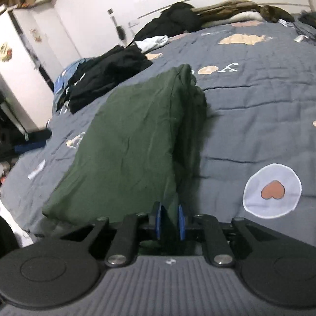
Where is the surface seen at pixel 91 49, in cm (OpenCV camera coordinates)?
(-92.3, -146.5, 201.3)

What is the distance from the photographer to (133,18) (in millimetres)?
1526

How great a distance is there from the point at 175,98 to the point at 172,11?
1.477 m

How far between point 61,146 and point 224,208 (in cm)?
45.9

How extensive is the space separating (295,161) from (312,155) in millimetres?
26

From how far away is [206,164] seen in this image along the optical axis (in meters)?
0.218

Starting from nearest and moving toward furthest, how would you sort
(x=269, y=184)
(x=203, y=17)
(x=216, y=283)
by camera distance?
(x=216, y=283)
(x=269, y=184)
(x=203, y=17)

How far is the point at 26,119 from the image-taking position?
1.664 metres

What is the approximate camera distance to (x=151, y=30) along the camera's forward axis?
1.243 metres

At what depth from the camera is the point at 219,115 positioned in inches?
10.82

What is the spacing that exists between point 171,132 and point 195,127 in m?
0.078

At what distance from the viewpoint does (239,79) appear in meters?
0.339

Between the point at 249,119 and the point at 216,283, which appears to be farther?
the point at 249,119

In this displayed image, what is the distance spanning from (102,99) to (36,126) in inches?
65.65

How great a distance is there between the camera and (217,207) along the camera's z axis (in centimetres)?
17.4

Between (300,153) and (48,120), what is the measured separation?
993 mm

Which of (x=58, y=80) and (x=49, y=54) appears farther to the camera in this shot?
(x=49, y=54)

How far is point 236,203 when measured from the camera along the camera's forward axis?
0.549 ft

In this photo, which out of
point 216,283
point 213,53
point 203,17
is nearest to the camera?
point 216,283

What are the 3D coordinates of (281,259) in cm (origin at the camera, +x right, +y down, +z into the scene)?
(4.5, 3.7, 4.6)

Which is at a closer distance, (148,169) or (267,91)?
(148,169)

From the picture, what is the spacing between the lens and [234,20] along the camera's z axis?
0.966 meters

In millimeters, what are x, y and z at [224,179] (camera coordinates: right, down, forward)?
(75, 24, 192)
